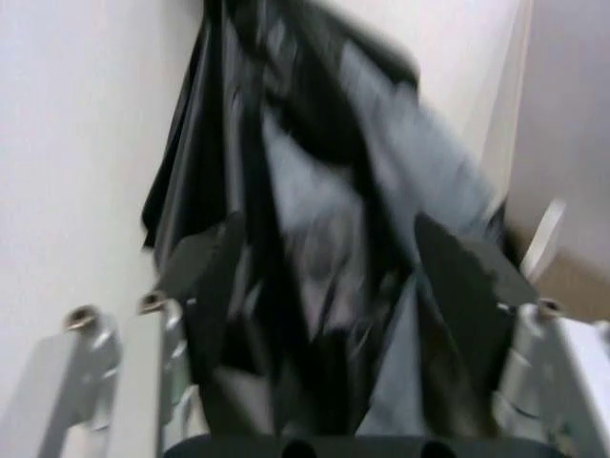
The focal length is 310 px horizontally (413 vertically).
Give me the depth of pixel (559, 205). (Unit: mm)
Estimated at 608 millimetres.
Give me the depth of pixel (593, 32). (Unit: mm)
Estimated at 462 millimetres.
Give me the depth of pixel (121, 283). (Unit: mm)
Estimated at 274 millimetres.
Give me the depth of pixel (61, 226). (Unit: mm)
Estimated at 234 millimetres.
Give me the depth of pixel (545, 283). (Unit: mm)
Estimated at 641 millimetres.
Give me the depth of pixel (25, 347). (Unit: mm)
Estimated at 246 millimetres.
